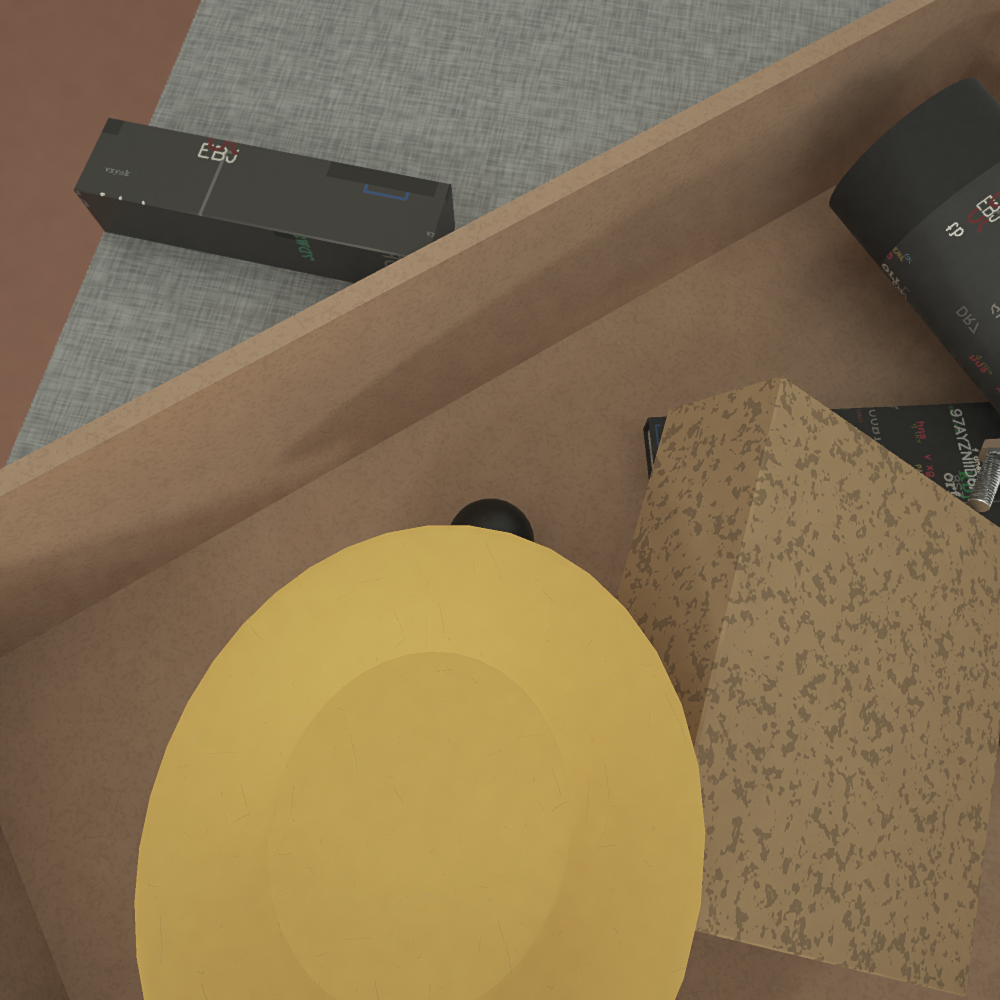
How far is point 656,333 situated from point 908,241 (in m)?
0.121

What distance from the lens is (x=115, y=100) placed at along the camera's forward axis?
1.359 m

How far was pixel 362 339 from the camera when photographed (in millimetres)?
307

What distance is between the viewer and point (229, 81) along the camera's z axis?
1.548 feet

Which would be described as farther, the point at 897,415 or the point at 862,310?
the point at 862,310

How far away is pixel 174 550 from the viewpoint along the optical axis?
14.57 inches

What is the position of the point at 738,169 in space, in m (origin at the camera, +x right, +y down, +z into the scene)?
(0.109, -0.151, 0.362)

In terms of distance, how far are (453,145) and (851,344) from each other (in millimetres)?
248

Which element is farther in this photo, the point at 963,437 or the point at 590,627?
the point at 963,437

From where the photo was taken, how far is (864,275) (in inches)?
16.75

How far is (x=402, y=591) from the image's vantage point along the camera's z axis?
0.272 m

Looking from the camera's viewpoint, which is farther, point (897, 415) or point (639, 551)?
point (897, 415)

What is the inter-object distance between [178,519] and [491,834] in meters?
0.201

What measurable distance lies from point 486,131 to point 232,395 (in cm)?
26.1

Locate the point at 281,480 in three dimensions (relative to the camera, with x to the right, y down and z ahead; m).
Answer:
(-0.102, -0.009, 0.371)

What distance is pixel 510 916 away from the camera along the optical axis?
219 mm

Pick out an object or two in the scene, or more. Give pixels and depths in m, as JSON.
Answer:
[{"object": "box", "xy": [825, 680], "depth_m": 0.250}]

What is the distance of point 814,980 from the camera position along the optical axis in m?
0.322
